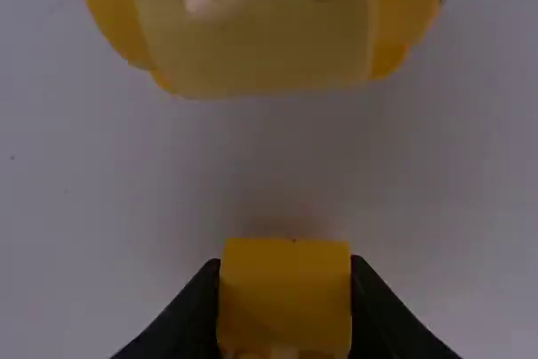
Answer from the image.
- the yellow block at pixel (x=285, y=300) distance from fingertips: 0.6 inches
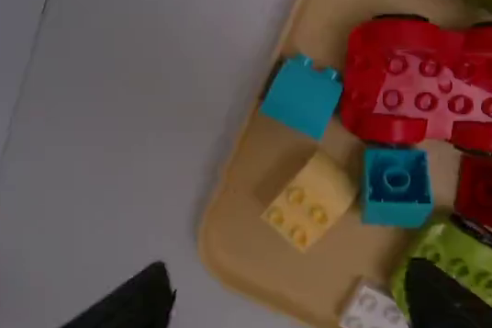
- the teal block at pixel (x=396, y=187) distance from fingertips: 4.1 inches
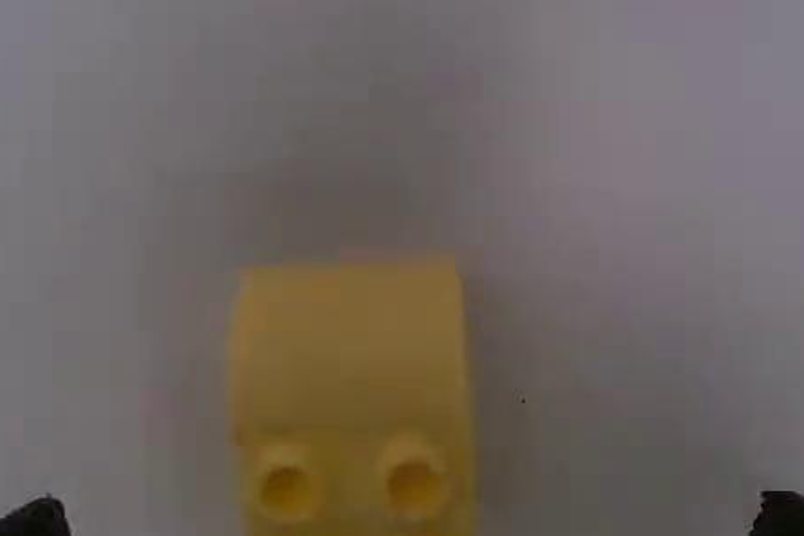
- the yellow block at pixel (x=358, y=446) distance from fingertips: 0.6 inches
